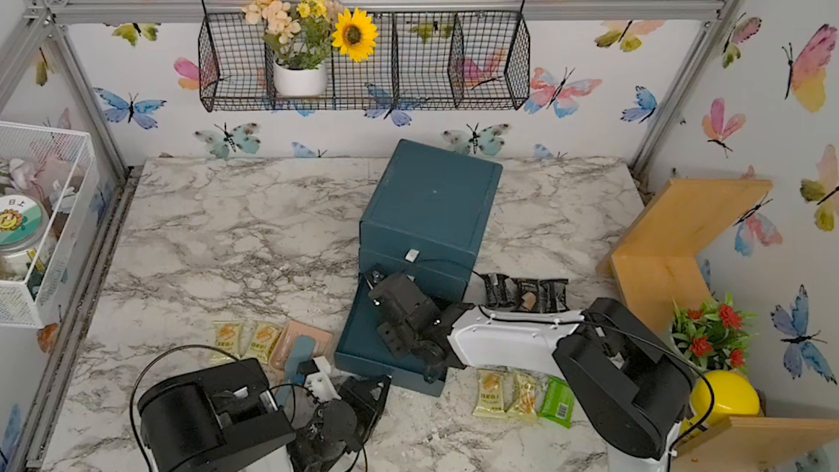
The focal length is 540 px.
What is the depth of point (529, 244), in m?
1.104
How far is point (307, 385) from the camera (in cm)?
84.0
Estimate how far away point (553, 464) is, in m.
0.837
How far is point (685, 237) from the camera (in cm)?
94.0
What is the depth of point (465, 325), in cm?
67.3
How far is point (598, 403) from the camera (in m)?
0.509
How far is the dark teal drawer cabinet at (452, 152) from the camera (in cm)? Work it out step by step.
Endpoints: (403, 138), (501, 165)
Actual size: about 17.3 cm
Apparent size = sqrt((501 - 403)^2 + (165 - 138)^2) = 102 px
Distance = focal length * actual size / apparent size = 540 * 17.3 / 102 = 91.6 cm
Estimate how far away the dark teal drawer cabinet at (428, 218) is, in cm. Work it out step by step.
Endpoints: (369, 199), (487, 237)
Actual size: about 19.3 cm
Apparent size = sqrt((487 - 369)^2 + (237 - 199)^2) = 124 px
Distance = focal length * actual size / apparent size = 540 * 19.3 / 124 = 84.0 cm
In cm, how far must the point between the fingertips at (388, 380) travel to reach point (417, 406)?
6.7
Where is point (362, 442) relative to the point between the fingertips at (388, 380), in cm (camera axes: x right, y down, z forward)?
-4.2, 7.4, -6.6
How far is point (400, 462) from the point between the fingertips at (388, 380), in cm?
12.3
